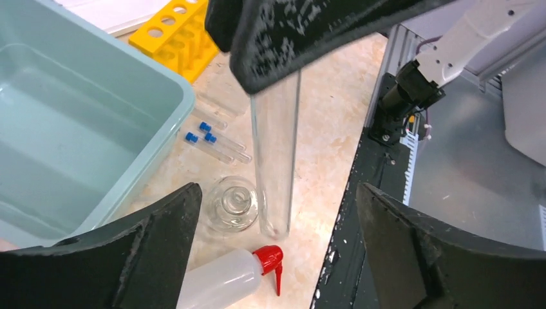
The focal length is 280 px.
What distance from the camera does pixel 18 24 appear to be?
344 mm

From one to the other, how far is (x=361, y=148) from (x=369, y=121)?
0.234 ft

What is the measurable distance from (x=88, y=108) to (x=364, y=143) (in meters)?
0.48

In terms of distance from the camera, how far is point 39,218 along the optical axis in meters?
0.34

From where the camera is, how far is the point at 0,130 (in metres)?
0.36

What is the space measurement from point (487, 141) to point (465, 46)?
384mm

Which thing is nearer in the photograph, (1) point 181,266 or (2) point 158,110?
(1) point 181,266

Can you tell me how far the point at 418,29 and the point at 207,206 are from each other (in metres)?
0.73

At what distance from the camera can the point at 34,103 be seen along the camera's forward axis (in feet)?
1.28

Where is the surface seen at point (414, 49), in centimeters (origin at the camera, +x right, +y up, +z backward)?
(36.8, 28.2, -74.0)

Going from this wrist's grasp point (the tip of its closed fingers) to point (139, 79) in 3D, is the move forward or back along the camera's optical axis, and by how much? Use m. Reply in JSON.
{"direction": "forward", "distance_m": 0.188}

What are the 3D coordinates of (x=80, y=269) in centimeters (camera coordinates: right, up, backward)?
(-4.3, -2.5, -6.0)

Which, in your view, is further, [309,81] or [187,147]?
[309,81]

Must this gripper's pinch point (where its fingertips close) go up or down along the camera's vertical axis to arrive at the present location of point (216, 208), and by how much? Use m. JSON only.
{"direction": "down", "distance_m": 0.062}

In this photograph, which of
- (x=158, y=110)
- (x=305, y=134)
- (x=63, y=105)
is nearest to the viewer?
(x=158, y=110)

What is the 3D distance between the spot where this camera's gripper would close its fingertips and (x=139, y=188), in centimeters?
28.5

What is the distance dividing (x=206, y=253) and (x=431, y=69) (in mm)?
461

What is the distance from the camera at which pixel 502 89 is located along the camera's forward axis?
78.7cm

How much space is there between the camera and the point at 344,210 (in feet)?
1.58

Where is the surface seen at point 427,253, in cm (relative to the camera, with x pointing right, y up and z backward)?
(4.2, -2.8, -7.8)

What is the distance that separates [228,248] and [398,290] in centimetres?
33.4

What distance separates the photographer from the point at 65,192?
0.36 metres

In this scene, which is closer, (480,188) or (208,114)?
(208,114)

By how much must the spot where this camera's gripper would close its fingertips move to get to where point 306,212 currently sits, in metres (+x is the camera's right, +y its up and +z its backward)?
(0.047, -0.076, -0.310)

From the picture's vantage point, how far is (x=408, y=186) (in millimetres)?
544

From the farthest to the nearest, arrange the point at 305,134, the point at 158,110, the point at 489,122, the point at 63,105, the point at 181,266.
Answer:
the point at 489,122, the point at 305,134, the point at 63,105, the point at 158,110, the point at 181,266

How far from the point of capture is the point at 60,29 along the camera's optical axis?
32.1 centimetres
